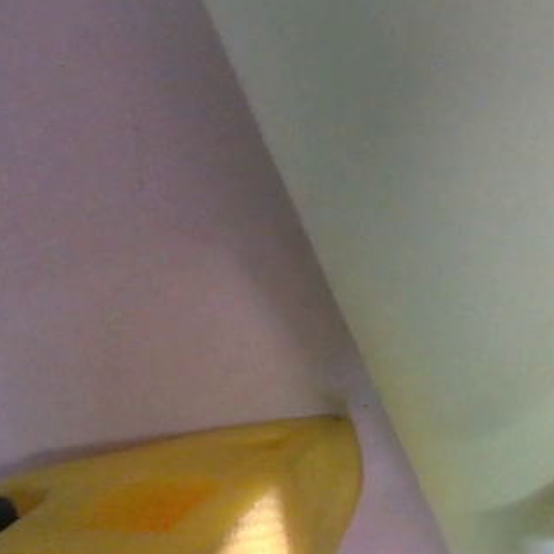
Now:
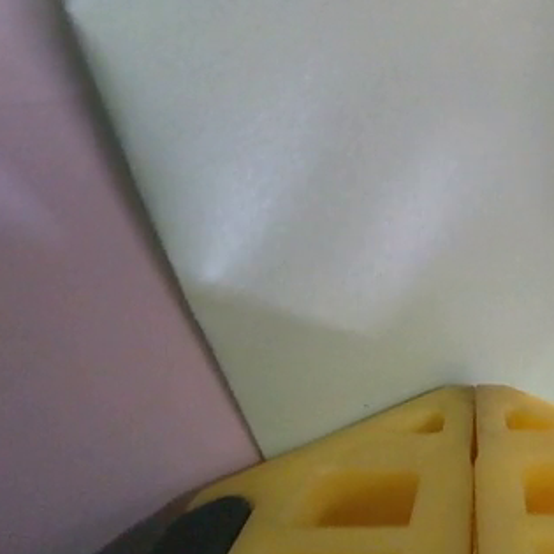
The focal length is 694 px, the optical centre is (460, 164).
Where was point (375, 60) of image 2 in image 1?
out of view
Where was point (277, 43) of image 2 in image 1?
out of view
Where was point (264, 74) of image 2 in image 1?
out of view
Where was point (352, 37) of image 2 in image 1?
out of view
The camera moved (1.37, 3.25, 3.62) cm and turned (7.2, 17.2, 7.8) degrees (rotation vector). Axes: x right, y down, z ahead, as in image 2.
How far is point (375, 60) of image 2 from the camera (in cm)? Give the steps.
Same point in image 1: out of view, so can't triangulate
Depth by eye ≈ 7.1 cm
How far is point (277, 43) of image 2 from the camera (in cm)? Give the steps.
Same point in image 1: out of view, so can't triangulate
Depth by eye ≈ 6.3 cm
